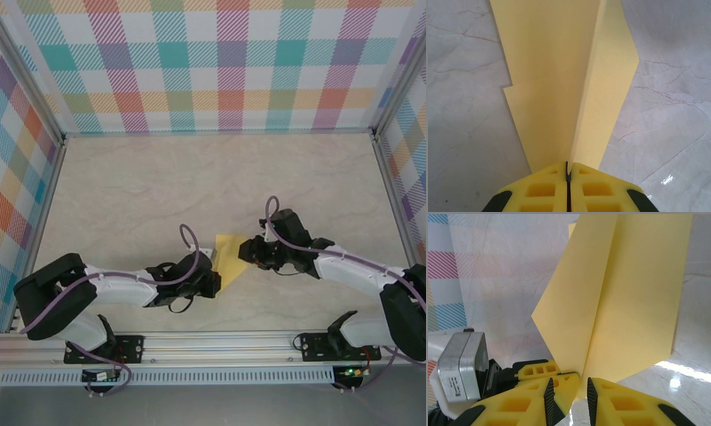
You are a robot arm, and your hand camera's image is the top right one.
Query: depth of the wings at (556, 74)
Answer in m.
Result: 0.102 m
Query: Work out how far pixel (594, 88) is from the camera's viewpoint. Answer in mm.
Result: 115 mm
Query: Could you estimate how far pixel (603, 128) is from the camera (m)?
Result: 0.117 m
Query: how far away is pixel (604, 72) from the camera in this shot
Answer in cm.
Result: 12.0 cm
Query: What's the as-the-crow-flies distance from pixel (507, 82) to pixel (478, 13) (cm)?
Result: 3.7 cm
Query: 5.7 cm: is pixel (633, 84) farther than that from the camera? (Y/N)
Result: Y
